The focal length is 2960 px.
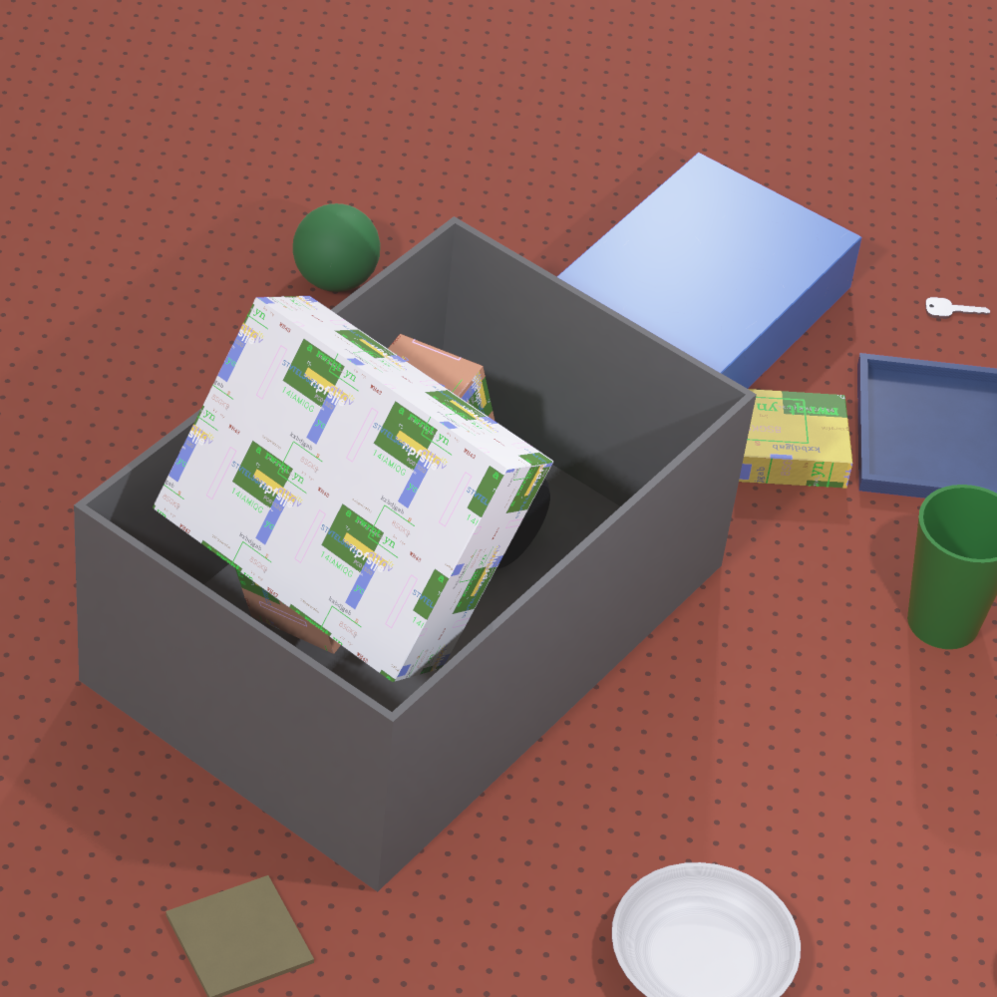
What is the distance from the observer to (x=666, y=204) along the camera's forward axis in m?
2.28

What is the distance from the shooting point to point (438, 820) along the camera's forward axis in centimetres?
189.8

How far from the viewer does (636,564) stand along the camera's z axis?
1954 millimetres

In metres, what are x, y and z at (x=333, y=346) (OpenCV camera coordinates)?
(-0.101, -0.093, 1.807)

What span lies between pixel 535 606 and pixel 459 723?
0.285ft

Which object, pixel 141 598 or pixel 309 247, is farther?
pixel 309 247

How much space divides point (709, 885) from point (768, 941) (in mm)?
52

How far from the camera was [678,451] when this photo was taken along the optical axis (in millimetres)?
2049

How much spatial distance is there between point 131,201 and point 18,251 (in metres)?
0.10

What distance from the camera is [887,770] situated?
6.495 feet

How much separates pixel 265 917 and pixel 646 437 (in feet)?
1.47

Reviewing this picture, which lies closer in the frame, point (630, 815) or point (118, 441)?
point (630, 815)

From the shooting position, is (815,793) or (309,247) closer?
(815,793)

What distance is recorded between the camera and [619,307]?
219.5cm

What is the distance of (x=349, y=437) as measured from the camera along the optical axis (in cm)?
180.0

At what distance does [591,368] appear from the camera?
81.10 inches

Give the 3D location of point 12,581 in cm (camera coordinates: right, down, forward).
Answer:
(-33.3, 5.7, 203.0)
